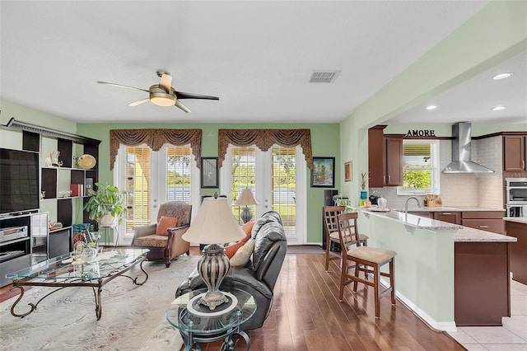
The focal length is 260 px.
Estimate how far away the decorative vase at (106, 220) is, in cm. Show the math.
Opposite edges: (99, 221), (115, 221)
Real size ≈ 32.0 cm
Apparent size = 115 - 99 = 16 px
Depth = focal length × real size / apparent size = 260 × 32.0 / 16 = 520.0 cm
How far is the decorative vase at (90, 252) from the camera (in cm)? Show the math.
Opposite edges: (89, 244), (89, 261)
Real size ≈ 20.8 cm
Apparent size = 261 - 244 = 17 px
Depth = focal length × real size / apparent size = 260 × 20.8 / 17 = 318.1 cm
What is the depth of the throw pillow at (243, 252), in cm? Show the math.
Opposite edges: (253, 240), (231, 266)
Real size ≈ 33.7 cm
Apparent size = √((253 - 231)² + (266 - 240)²) = 34 px
Depth = focal length × real size / apparent size = 260 × 33.7 / 34 = 257.7 cm
